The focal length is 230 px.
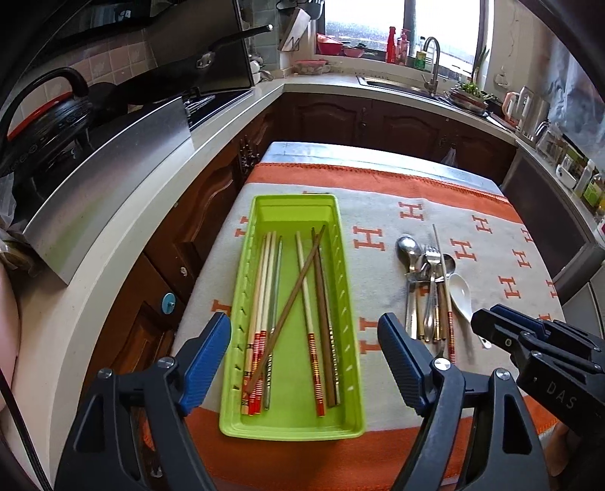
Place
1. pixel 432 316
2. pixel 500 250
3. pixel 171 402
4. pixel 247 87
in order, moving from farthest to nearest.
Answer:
pixel 247 87, pixel 500 250, pixel 432 316, pixel 171 402

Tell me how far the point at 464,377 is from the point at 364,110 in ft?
3.082

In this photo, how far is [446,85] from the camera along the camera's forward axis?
887 mm

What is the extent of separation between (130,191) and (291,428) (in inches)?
13.96

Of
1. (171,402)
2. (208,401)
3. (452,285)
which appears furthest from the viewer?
(452,285)

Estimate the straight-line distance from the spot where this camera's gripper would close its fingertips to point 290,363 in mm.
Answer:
117

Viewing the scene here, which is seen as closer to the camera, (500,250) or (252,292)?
(252,292)

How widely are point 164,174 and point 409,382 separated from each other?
1.180 feet

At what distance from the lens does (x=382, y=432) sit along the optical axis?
0.556 feet

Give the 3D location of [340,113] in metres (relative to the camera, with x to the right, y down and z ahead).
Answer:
(0.154, -0.559, 0.781)

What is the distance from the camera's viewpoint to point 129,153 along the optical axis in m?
0.236

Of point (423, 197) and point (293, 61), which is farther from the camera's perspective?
point (293, 61)

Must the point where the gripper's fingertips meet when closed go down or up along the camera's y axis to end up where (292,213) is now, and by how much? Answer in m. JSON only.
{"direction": "up", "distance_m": 0.098}

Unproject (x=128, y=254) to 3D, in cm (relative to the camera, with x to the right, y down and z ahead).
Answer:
(-19.9, -0.2, 21.5)

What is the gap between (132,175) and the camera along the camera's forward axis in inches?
9.97

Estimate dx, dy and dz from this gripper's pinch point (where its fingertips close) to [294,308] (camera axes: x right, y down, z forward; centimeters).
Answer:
(-0.7, 2.4, 12.9)

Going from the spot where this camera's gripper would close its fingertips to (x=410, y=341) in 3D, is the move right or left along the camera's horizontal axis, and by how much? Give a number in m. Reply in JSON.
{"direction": "right", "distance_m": 0.047}

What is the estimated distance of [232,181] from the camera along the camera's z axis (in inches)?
20.89

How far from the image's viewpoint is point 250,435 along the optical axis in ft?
0.456

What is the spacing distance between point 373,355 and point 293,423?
4.30 inches

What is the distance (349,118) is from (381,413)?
0.934 metres

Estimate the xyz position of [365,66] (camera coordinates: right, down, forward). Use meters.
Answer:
(0.371, -1.092, 0.964)

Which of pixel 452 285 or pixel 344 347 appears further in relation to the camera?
pixel 452 285

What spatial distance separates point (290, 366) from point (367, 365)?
0.265ft

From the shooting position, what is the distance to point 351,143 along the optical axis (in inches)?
34.27

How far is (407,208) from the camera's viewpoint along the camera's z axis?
14.78 inches

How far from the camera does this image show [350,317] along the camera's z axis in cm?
21.1
